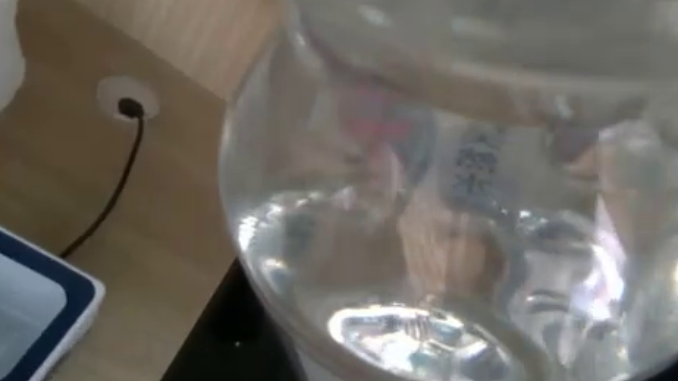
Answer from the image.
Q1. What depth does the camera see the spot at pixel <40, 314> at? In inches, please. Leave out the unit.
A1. 12.0

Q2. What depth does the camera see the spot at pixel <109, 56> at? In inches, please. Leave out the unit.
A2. 20.6

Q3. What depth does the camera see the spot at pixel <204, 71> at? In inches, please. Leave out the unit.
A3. 21.9

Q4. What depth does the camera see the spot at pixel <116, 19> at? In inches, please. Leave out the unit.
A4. 21.3

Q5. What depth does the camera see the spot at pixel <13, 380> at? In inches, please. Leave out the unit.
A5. 11.1

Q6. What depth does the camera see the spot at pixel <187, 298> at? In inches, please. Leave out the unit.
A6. 16.9

